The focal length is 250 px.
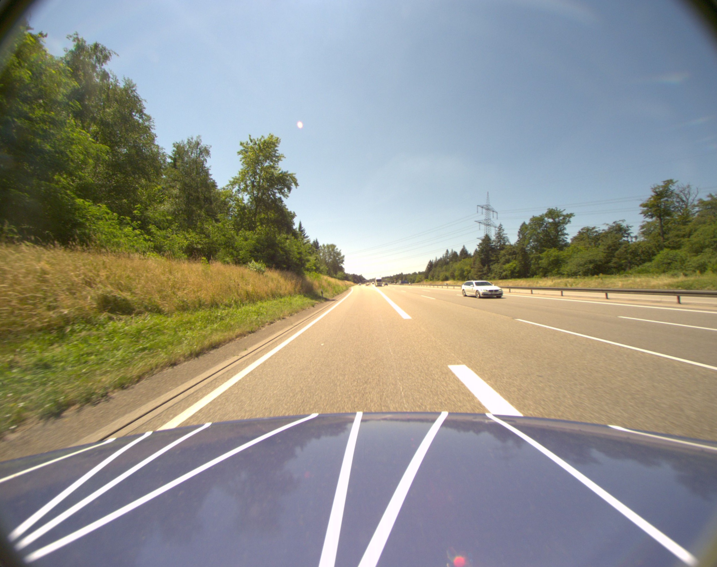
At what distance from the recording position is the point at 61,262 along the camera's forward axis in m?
6.17

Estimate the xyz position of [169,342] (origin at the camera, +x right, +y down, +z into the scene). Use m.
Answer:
(-4.46, 1.31, 5.89)

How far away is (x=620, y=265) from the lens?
62.8 m

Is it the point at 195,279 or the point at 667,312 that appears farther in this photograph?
the point at 667,312

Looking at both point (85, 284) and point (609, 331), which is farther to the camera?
point (609, 331)

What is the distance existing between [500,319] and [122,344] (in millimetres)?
11657

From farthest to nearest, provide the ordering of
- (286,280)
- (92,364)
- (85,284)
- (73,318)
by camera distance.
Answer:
(286,280), (85,284), (73,318), (92,364)

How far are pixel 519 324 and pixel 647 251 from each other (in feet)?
262

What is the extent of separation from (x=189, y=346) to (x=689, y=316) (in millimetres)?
17379

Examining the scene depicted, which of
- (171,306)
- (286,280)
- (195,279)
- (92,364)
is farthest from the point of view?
(286,280)

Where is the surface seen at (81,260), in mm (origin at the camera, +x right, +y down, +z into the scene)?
(-7546, -701, 6825)

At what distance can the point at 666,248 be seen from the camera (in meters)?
58.6

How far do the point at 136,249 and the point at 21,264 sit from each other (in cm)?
727

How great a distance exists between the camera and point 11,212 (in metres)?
7.25

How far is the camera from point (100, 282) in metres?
6.29

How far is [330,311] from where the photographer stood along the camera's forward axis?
49.6ft

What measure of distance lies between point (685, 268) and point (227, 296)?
7546 centimetres

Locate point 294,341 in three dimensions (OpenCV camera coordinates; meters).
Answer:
(-1.93, 1.62, 7.41)

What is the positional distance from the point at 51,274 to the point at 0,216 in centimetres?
452

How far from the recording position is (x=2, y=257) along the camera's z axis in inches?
208

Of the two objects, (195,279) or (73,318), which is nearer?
(73,318)

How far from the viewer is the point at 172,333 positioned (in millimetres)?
6461

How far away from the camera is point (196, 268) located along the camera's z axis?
11.7 m
